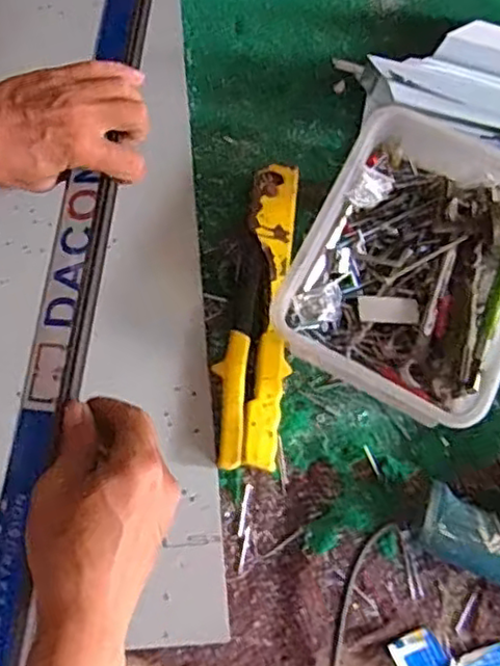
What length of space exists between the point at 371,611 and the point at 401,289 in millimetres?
237

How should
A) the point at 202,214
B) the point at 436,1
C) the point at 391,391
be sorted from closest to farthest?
1. the point at 391,391
2. the point at 202,214
3. the point at 436,1

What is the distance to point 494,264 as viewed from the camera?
552 millimetres

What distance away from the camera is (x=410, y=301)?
555 millimetres

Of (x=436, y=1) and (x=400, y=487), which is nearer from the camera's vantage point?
(x=400, y=487)

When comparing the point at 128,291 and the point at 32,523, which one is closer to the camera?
the point at 32,523

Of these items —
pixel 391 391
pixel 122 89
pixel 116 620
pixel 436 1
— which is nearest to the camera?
pixel 116 620

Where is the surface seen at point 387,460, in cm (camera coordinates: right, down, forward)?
(10.2, 9.5, 55.1)

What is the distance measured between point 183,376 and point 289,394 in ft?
0.279

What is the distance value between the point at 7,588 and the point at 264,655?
0.192 m

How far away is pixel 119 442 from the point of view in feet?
1.338

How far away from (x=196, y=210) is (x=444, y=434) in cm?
26.7

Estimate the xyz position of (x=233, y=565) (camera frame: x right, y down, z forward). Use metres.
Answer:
(-0.014, 0.168, 0.530)

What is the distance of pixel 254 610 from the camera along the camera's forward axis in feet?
1.724

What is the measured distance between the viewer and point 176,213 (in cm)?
57.9

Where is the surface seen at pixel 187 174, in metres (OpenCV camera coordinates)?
(-0.054, -0.139, 0.587)

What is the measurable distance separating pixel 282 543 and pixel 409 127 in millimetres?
349

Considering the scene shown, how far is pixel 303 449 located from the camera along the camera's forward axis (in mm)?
551

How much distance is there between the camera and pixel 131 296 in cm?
56.1

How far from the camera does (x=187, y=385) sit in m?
0.549

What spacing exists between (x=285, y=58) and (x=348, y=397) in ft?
1.060

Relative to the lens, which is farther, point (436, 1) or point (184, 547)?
point (436, 1)

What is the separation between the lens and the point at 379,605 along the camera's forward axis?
0.533m
